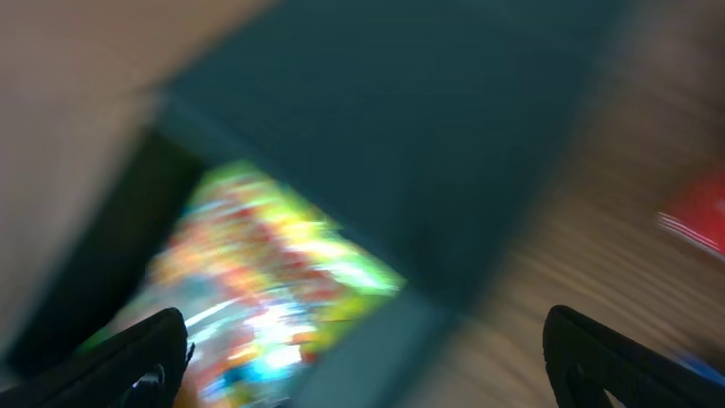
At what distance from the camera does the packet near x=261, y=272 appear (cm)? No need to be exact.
Approximately 24 centimeters.
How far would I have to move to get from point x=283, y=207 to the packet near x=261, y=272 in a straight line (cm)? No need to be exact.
It's about 5 centimeters.
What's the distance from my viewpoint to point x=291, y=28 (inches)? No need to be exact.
10 inches from the camera.
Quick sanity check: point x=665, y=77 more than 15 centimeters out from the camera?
Yes.
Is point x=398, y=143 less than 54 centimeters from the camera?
Yes.
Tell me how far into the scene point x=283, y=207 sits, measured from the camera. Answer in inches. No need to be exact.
About 10 inches from the camera.
